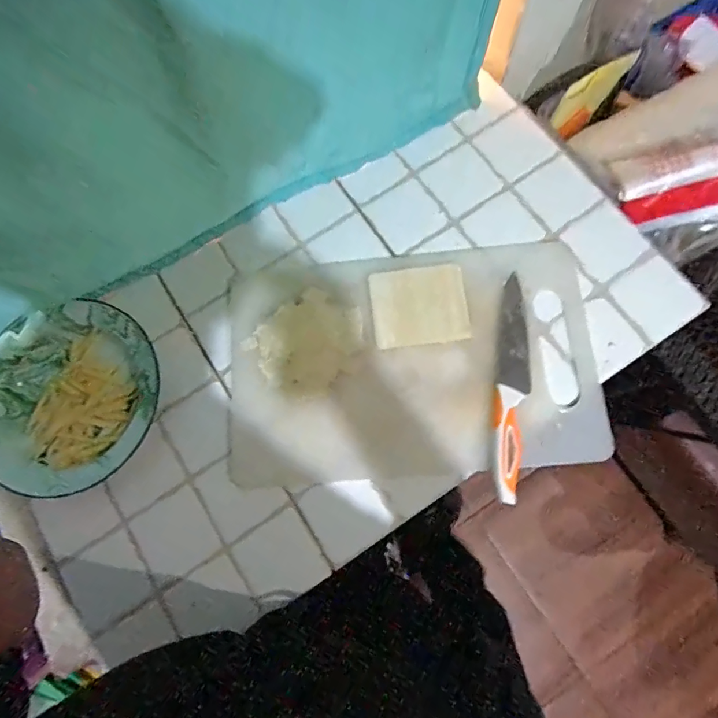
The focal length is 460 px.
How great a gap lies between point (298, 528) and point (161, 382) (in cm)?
21.3

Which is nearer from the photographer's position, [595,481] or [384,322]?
[384,322]

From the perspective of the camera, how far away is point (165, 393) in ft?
1.618

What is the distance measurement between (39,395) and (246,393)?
0.779 feet

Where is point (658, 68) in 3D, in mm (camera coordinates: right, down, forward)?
(404, -392, 619)

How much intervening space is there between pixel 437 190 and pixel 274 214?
203 millimetres

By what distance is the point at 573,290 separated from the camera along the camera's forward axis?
515mm

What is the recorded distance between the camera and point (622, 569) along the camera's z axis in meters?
1.276

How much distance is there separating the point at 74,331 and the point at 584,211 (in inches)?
23.62

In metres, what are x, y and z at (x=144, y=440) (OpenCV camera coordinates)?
(-0.227, 0.086, 0.483)

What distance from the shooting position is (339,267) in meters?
0.530

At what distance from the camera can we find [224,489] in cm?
49.2

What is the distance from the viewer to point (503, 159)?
561mm

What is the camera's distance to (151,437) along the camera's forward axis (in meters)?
0.486

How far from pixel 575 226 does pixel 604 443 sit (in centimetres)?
24.9

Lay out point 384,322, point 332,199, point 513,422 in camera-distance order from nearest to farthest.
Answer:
point 513,422
point 384,322
point 332,199

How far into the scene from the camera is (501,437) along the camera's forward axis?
0.464 meters

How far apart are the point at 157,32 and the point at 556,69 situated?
556 millimetres

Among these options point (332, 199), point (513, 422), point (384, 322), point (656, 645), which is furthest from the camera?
point (656, 645)

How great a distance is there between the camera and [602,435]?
47.4 cm

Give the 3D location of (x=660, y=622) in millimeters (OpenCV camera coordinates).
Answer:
(817, 716, 1243)

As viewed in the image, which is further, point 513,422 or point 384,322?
point 384,322
